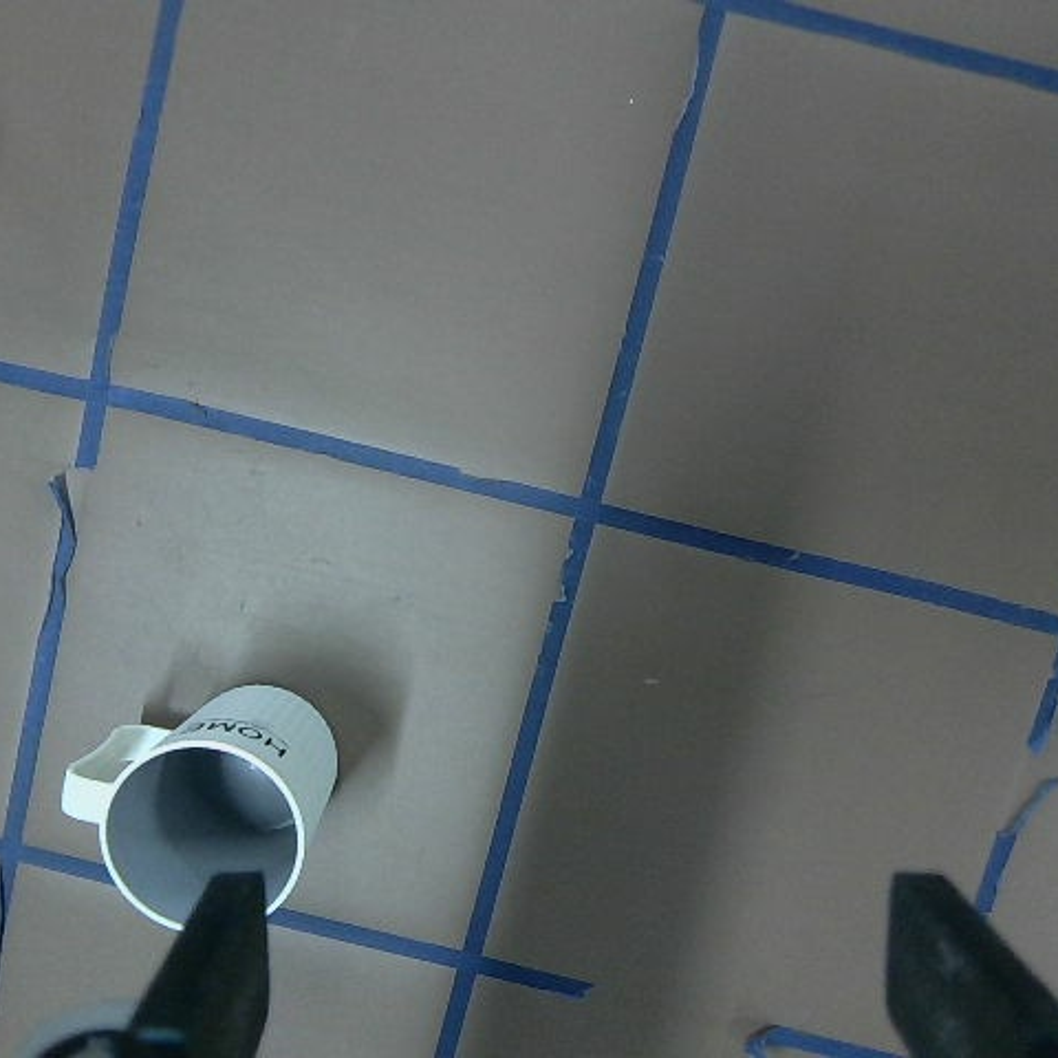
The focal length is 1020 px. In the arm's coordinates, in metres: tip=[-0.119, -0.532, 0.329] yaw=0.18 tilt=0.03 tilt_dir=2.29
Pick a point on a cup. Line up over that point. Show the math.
Cup: at (203, 799)
Where the gripper would land: (534, 592)
Gap right in the picture ~ -0.167 m
Gap up in the picture ~ -0.100 m
Picture right, in the arm's axes = (cos(yaw), sin(yaw)) = (cos(0.18), sin(0.18)) = (0.984, 0.179)
Picture up, in the arm's axes = (-sin(yaw), cos(yaw)) = (-0.179, 0.984)
Move = gap right * picture right + gap up * picture up = -0.167 * (0.984, 0.179) + (-0.100) * (-0.179, 0.984) = (-0.146, -0.128) m
Goal = tip + move = (-0.119, -0.532) + (-0.146, -0.128) = (-0.265, -0.660) m
Distance to move = sqrt((-0.146)**2 + (-0.128)**2) = 0.194 m
Lined up before moving (within 0.02 m)? 0.194 >= 0.02, so no
